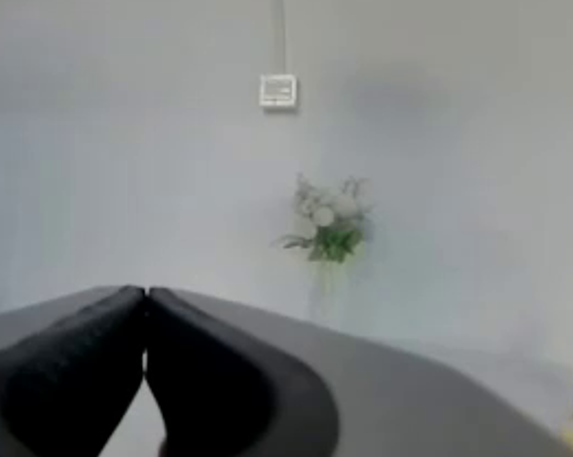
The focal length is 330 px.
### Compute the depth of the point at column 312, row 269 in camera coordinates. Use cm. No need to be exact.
Roughly 87 cm.

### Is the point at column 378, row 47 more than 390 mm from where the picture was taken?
Yes

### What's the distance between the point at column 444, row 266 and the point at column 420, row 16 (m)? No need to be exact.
Looks like 0.59 m.

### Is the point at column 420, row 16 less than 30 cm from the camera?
No

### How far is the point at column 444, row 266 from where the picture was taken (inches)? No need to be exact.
It's 33 in away.

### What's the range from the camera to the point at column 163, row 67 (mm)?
837 mm.

